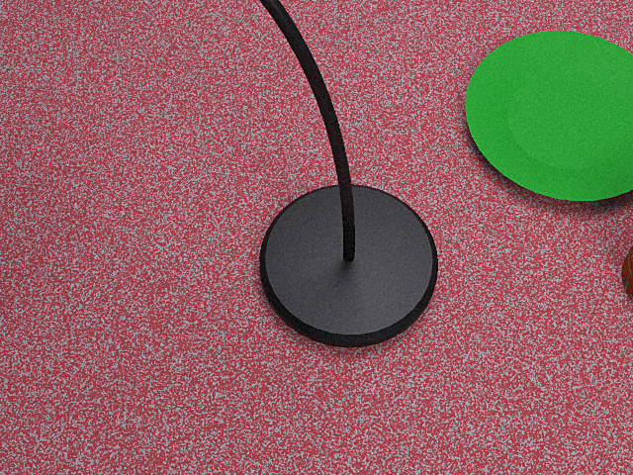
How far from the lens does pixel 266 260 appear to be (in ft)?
2.546

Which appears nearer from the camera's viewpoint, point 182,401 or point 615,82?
point 182,401

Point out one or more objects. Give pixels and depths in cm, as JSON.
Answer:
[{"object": "plate", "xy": [556, 114], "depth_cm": 85.9}]

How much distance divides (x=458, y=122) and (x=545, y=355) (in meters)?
0.218

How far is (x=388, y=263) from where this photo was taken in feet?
2.543

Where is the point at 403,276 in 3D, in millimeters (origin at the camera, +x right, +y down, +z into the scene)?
(66, 30, 770)

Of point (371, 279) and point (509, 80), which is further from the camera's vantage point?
point (509, 80)

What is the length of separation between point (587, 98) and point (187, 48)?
0.351 meters

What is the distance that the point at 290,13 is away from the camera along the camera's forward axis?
917mm

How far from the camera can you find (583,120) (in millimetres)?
857

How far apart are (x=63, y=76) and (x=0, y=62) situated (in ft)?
0.194

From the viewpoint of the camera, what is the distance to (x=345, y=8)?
0.920 meters

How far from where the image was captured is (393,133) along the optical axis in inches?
33.64

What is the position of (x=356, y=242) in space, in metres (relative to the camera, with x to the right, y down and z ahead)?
(0.031, 0.004, 0.784)

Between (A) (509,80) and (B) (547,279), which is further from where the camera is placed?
(A) (509,80)

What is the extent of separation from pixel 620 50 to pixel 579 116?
0.241 ft

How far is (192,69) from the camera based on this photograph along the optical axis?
0.886 m

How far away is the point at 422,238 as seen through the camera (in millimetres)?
786
